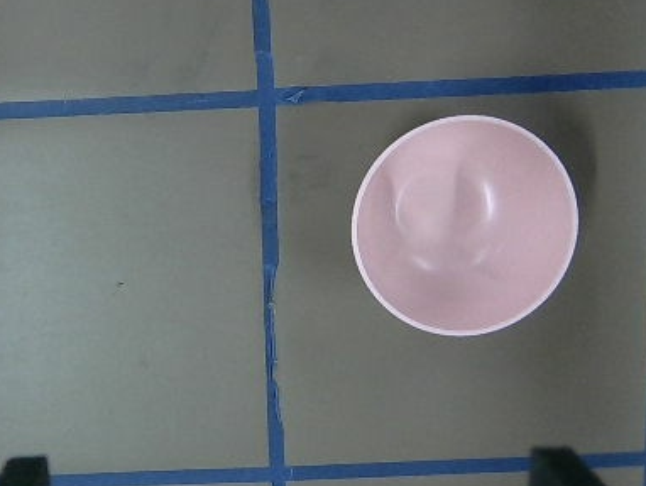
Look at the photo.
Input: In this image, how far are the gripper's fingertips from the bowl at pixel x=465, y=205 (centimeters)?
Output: About 33.1 centimeters
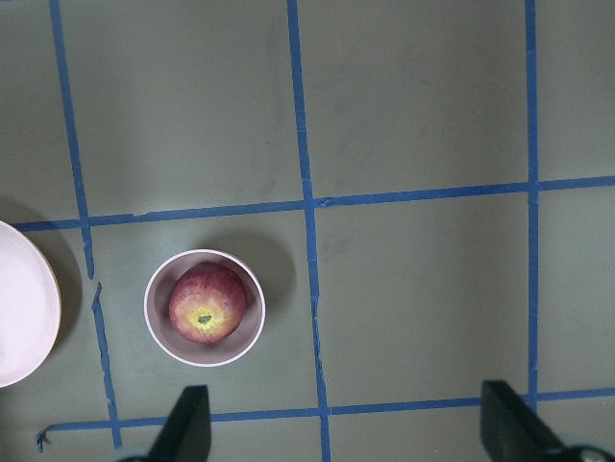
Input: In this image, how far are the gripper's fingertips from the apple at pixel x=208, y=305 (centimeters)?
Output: About 28.9 centimeters
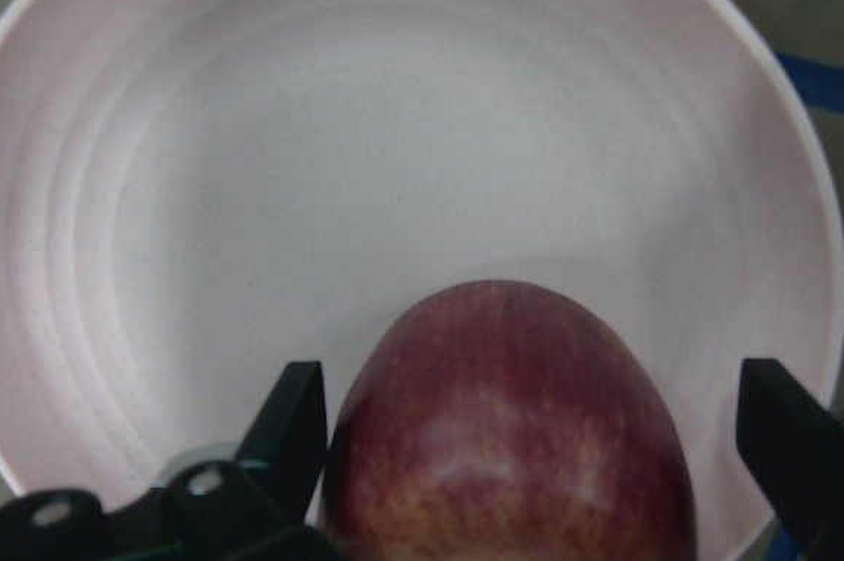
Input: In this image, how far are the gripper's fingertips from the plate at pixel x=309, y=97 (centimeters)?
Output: About 8.3 centimeters
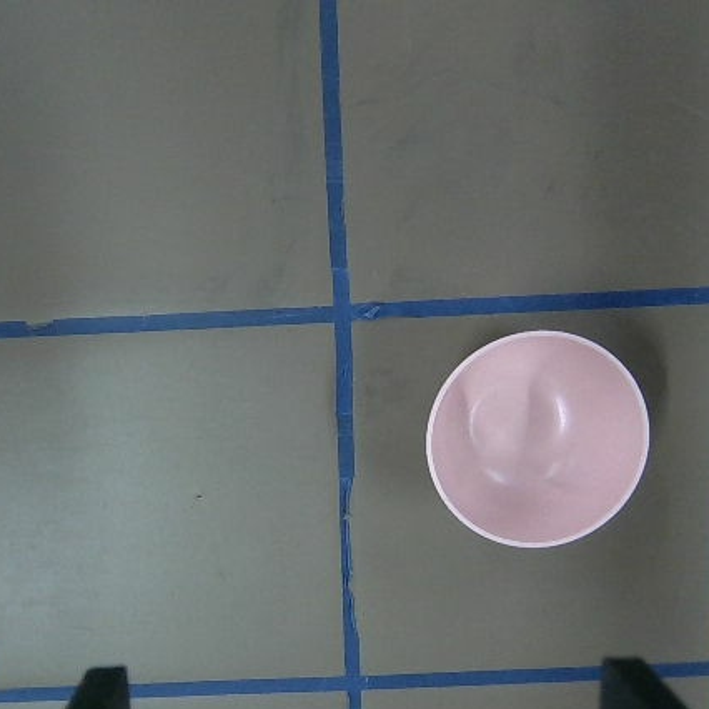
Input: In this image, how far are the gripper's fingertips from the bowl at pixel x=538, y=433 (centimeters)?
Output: About 33.1 centimeters
